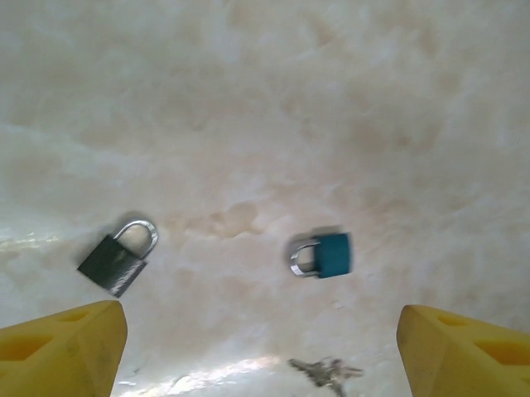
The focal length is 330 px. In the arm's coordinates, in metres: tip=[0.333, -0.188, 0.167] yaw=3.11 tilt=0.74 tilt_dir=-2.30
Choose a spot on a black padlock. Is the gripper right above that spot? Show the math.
Black padlock: pixel (119, 258)
Going straight down, the gripper lands at: (151, 266)
Error right in the picture: about -0.023 m
Error up in the picture: about 0.007 m
Picture right, in the arm's axes = (cos(yaw), sin(yaw)) = (cos(3.11), sin(3.11)) = (-1.000, 0.032)
Picture up, in the arm's axes = (-sin(yaw), cos(yaw)) = (-0.032, -1.000)
Move = error right * picture right + error up * picture up = -0.023 * (-1.000, 0.032) + 0.007 * (-0.032, -1.000) = (0.023, -0.008) m
Target = tip + move = (0.333, -0.188) + (0.023, -0.008) = (0.356, -0.196) m
Length of the move = sqrt(0.023^2 + (-0.008)^2) = 0.024 m
Lined up (within 0.02 m)? 0.024 >= 0.02, so no
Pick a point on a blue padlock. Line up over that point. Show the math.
Blue padlock: pixel (325, 255)
Going straight down, the gripper lands at: (151, 266)
Error right in the picture: about 0.140 m
Error up in the picture: about 0.003 m
Picture right, in the arm's axes = (cos(yaw), sin(yaw)) = (cos(3.11), sin(3.11)) = (-1.000, 0.032)
Picture up, in the arm's axes = (-sin(yaw), cos(yaw)) = (-0.032, -1.000)
Move = error right * picture right + error up * picture up = 0.140 * (-1.000, 0.032) + 0.003 * (-0.032, -1.000) = (-0.140, 0.001) m
Target = tip + move = (0.333, -0.188) + (-0.140, 0.001) = (0.193, -0.187) m
Length of the move = sqrt((-0.140)^2 + 0.001^2) = 0.140 m
Lined up already (within 0.02 m)? 0.140 >= 0.02, so no
